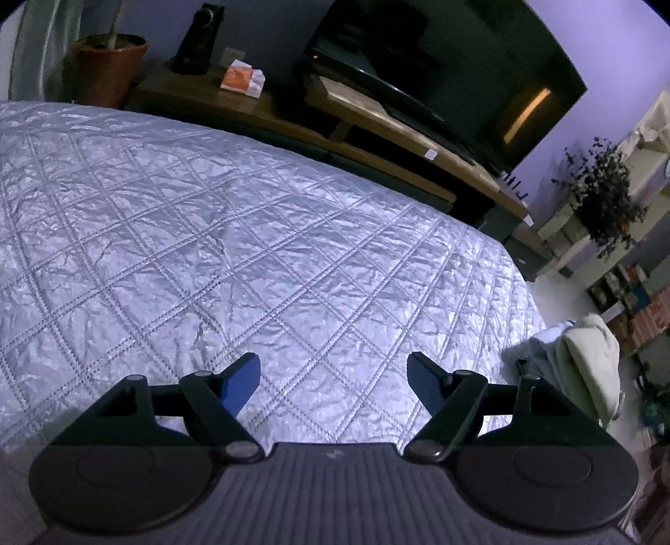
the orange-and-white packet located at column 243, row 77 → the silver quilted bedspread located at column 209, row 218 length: 77.7 centimetres
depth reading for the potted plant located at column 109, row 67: 50.8 centimetres
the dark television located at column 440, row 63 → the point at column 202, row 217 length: 102.5 centimetres
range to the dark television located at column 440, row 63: 83.5 centimetres
